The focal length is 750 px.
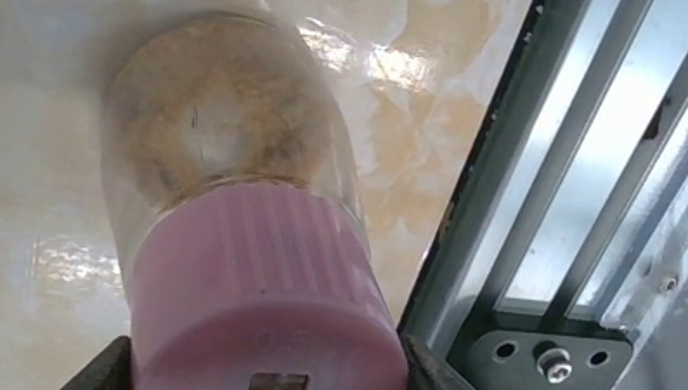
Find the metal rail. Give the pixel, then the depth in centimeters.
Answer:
(565, 122), 23.9 centimeters

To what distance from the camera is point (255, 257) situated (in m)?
0.120

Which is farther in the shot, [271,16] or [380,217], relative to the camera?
[380,217]

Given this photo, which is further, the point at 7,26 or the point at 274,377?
the point at 7,26

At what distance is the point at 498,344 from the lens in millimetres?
274

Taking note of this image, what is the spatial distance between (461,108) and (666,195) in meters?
0.086

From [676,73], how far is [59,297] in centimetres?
20.3

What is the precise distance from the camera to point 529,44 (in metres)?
0.225

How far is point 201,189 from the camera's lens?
0.484ft

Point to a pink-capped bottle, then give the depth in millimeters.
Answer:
(227, 148), 157 millimeters

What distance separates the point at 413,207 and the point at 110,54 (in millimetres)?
105

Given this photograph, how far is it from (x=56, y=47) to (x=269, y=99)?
62 mm

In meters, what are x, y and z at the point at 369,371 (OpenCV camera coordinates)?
(0.004, 0.029, 0.121)

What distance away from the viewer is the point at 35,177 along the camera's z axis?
8.15 inches

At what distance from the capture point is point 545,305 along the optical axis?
0.281 meters

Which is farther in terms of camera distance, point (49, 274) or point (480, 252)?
point (480, 252)

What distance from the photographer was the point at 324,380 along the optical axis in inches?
4.71

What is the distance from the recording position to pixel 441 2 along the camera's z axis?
210 millimetres

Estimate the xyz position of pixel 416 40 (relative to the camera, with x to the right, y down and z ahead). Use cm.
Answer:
(2.0, -4.3, 21.4)
